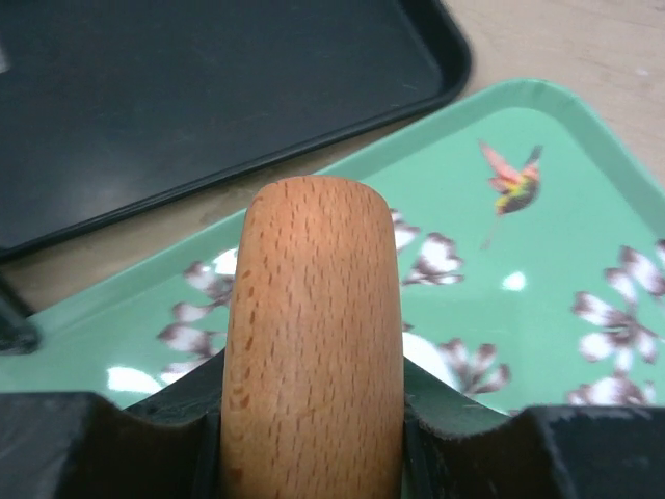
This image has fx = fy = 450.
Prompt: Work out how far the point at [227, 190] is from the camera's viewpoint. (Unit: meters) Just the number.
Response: 0.284

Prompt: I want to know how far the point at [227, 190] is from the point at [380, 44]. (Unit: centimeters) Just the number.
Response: 15.3

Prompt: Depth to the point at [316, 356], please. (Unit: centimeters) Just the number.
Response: 7.8

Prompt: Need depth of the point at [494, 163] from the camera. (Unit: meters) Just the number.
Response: 0.292

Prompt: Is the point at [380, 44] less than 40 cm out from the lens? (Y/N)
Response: Y

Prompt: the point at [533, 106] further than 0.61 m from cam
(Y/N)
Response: N

